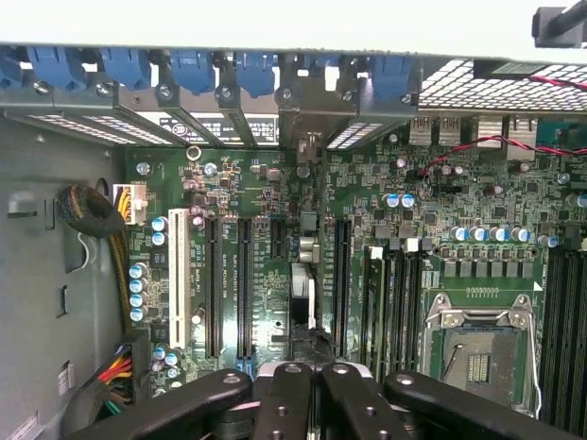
Operator: In the actual world, the surface at 404,47 is how far from the motherboard at 274,241? Measure in millimeters.
Robot: 165
Operator: What's the spatial distance between the surface at 565,12 and the surface at 524,347? Measure in millimeters.
Robot: 230
Operator: distance from camera to the surface at 524,347? Measure in millimeters.
Robot: 248
Operator: Depth reading at the motherboard at 274,241? Measure in millimeters.
Robot: 237
Operator: Next, the distance between the surface at 520,194 and the surface at 257,100. Measure in millimeters.
Robot: 198
